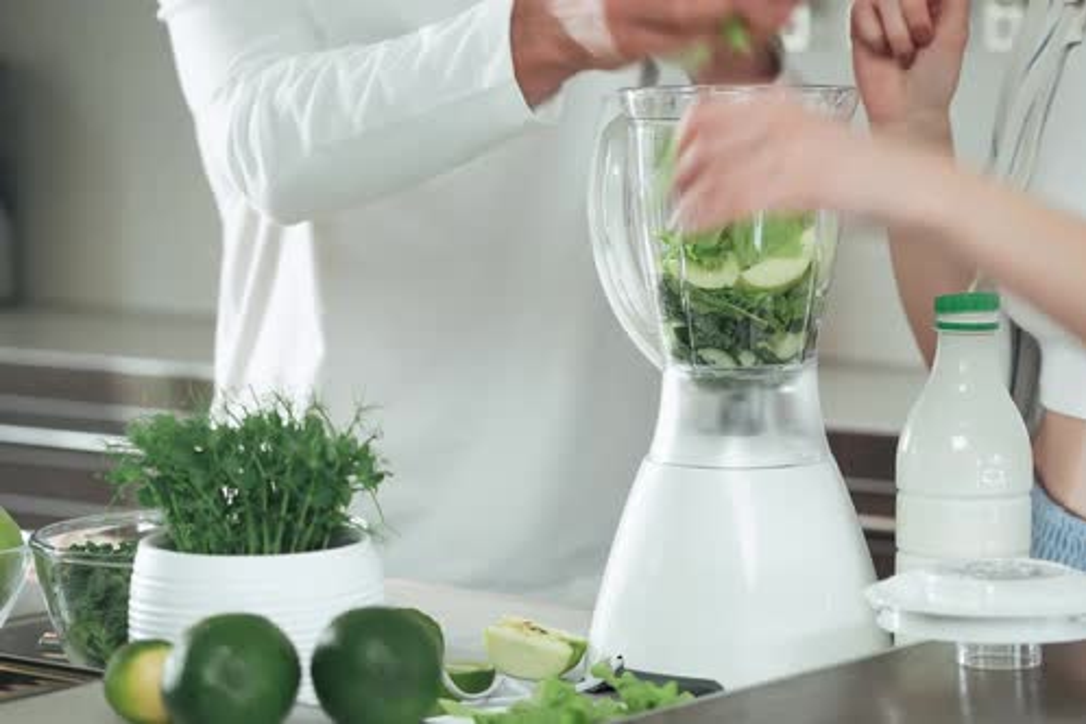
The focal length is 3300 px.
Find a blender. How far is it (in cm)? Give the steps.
Pixel: (725, 424)
Edge pixels: (685, 88), (755, 681)
Size in the image = sqrt((755 - 685)**2 + (681 - 88)**2) = 597 px
Physical size ~ 36.5 cm
Depth = focal length * physical size / size in the image = 3300 * 36.5 / 597 = 201.8 cm
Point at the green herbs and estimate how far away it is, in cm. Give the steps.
Pixel: (249, 478)
Edge pixels: (107, 476), (384, 478)
Size in the image = sqrt((384 - 107)**2 + (478 - 476)**2) = 277 px
Physical size ~ 16.3 cm
Depth = focal length * physical size / size in the image = 3300 * 16.3 / 277 = 194.2 cm
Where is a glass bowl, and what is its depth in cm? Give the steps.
Pixel: (90, 581)
Edge pixels: (79, 664), (99, 515)
Size in the image = sqrt((99 - 79)**2 + (664 - 515)**2) = 150 px
Physical size ~ 9.4 cm
Depth = focal length * physical size / size in the image = 3300 * 9.4 / 150 = 206.8 cm
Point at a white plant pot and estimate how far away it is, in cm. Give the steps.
Pixel: (254, 592)
Edge pixels: (129, 594), (382, 589)
Size in the image = sqrt((382 - 129)**2 + (594 - 589)**2) = 253 px
Physical size ~ 14.9 cm
Depth = focal length * physical size / size in the image = 3300 * 14.9 / 253 = 194.3 cm
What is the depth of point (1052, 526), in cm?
244.1
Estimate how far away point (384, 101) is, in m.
2.450
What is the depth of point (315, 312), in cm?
268.3
